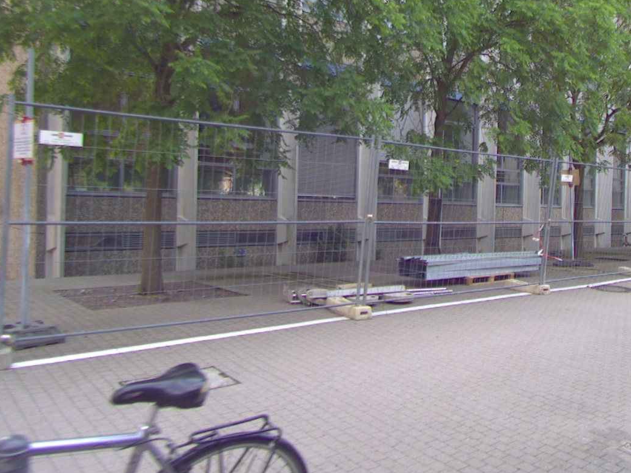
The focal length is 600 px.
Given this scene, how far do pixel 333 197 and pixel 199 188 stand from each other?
3815 millimetres

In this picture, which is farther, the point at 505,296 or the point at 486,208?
the point at 486,208

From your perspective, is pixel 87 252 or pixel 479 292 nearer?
pixel 479 292

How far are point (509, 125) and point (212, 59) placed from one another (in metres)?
4.92

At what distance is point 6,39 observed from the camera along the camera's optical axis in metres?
6.60

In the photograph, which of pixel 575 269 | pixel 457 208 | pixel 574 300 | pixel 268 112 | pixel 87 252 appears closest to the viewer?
pixel 268 112

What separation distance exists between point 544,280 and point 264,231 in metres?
7.85

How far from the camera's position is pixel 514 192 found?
2251 centimetres

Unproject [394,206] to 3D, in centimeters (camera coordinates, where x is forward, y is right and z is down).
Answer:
(1834, 247, -89)

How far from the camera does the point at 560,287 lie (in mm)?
9275

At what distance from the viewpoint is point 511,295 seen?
27.6 feet

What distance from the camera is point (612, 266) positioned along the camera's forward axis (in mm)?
12058

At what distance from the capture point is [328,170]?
16.9 metres

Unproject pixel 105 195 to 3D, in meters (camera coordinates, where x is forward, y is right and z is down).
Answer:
(13.55, -4.45, -0.86)

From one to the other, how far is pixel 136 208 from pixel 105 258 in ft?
4.01

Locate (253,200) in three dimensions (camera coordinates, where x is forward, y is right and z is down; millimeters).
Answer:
(15593, -1532, -877)

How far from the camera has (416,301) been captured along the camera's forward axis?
25.6 ft

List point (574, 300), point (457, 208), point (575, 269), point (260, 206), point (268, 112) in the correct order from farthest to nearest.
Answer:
point (457, 208) > point (260, 206) > point (575, 269) > point (574, 300) > point (268, 112)

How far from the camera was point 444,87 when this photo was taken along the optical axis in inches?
442

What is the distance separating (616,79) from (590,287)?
19.1ft

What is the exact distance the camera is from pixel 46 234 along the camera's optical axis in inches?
509

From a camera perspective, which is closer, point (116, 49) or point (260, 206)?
point (116, 49)

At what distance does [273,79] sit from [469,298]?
13.3ft
